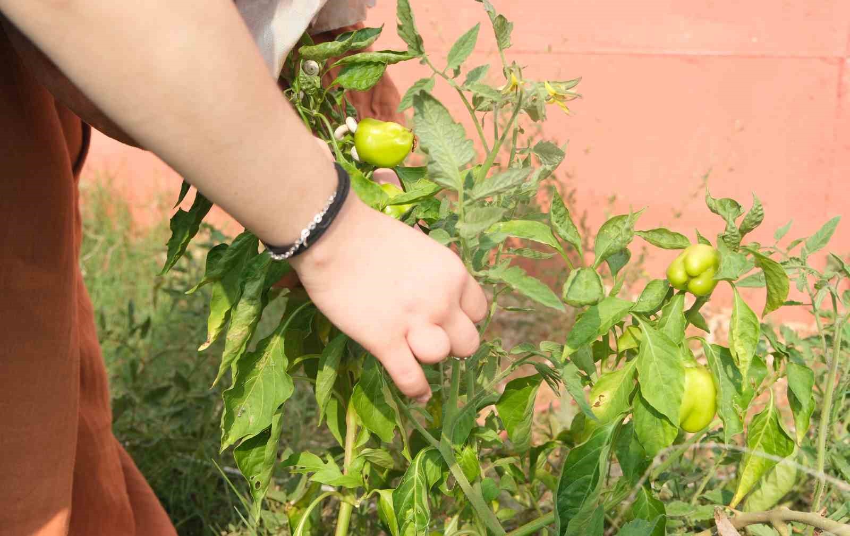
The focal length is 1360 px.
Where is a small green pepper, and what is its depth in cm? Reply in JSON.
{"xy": [382, 143], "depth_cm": 81.7}
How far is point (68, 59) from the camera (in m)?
0.651
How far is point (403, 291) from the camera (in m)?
0.716
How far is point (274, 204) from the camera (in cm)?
68.4
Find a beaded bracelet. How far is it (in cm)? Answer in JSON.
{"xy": [316, 221], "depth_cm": 69.4}
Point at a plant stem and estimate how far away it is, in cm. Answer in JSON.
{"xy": [827, 413], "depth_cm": 89.6}
